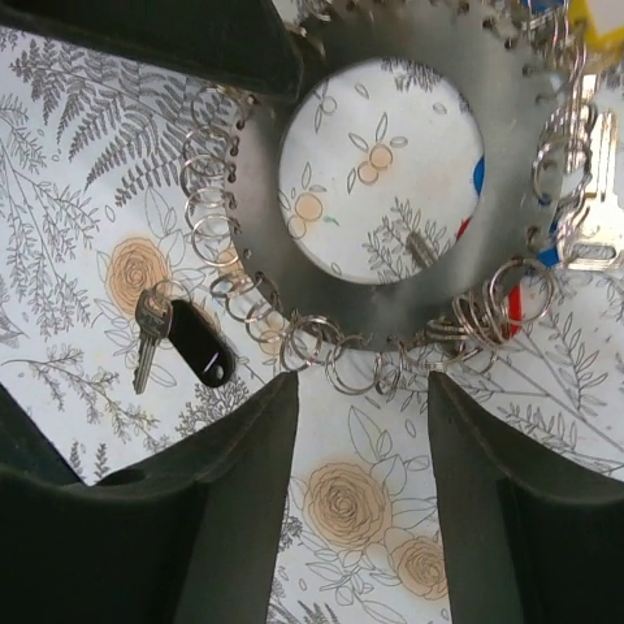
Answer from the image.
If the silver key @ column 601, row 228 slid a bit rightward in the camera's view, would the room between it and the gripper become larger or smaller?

larger

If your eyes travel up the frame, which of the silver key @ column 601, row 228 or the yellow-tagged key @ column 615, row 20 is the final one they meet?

the yellow-tagged key

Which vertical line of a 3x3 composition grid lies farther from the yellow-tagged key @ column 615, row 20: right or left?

left

